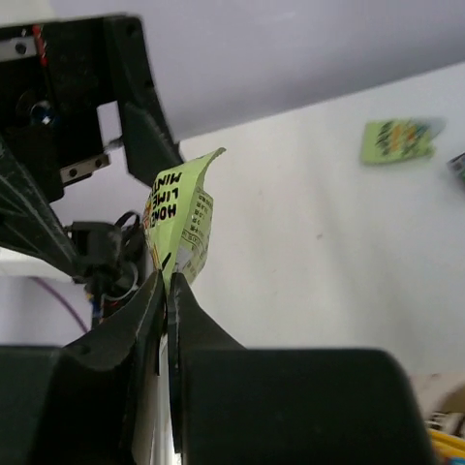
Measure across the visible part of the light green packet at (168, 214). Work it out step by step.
Actual span ≈ 2.9 cm
Endpoints: (144, 210), (211, 222)
Apparent span = √((211 - 144)² + (222 - 210)²) = 68 px
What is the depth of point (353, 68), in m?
0.639
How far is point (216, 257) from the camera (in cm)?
58.1
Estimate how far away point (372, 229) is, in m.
0.514
